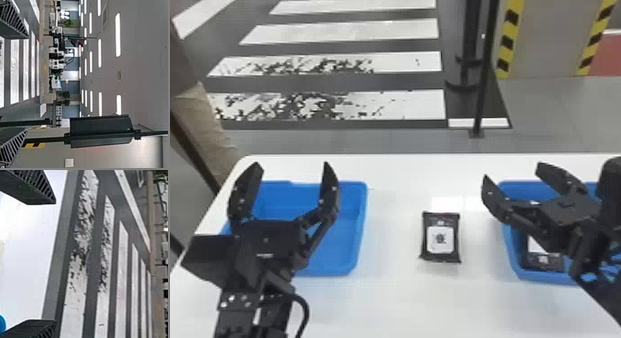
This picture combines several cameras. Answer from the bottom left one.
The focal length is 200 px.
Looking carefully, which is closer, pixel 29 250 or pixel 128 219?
pixel 29 250

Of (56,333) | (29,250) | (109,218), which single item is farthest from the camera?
(109,218)

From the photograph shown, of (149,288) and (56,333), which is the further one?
(149,288)

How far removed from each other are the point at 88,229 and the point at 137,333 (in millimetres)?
2908

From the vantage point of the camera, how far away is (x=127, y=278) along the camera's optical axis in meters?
4.054

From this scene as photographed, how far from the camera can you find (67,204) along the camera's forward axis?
87.46 inches

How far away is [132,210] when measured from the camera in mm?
5031

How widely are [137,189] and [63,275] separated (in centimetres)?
495.1

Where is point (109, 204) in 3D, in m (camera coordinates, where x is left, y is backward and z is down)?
(-0.436, -3.482, -0.845)

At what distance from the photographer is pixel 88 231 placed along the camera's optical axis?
2.641 metres

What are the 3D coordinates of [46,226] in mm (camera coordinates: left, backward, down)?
(101, -618, -79)

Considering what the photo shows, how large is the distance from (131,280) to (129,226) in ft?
4.105

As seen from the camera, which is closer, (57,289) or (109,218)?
(57,289)

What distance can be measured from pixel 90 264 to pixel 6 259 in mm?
2135

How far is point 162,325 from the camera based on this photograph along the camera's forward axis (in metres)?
6.520

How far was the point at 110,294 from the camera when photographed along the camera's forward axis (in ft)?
10.072

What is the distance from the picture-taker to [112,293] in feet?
10.454

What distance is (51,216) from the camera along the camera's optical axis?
64.5 cm

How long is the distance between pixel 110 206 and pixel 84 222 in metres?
1.107

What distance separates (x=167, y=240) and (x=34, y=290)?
10940 millimetres

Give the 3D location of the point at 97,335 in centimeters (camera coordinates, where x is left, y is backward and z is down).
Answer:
(-16.5, -253.5, 103.2)

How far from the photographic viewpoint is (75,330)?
2.118m

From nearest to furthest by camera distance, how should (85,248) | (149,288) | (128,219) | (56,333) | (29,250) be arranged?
(29,250), (56,333), (85,248), (128,219), (149,288)
